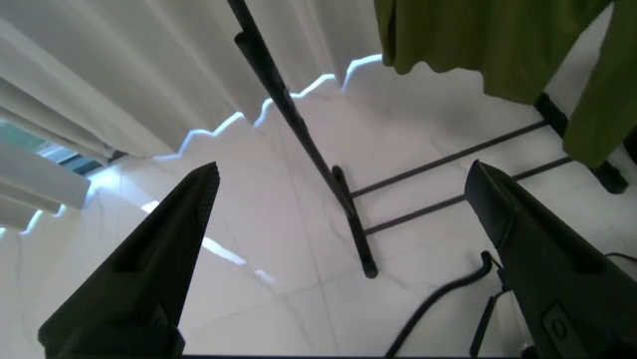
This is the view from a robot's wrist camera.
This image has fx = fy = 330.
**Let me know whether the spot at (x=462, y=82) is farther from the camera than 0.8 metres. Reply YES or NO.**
YES.

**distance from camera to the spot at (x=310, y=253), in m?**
1.100 metres.

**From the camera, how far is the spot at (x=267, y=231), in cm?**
118.7 centimetres.

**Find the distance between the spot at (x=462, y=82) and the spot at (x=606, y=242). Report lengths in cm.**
70.0 centimetres.

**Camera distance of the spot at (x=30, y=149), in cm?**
136.5 centimetres.

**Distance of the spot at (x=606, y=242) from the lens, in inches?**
34.1 inches.

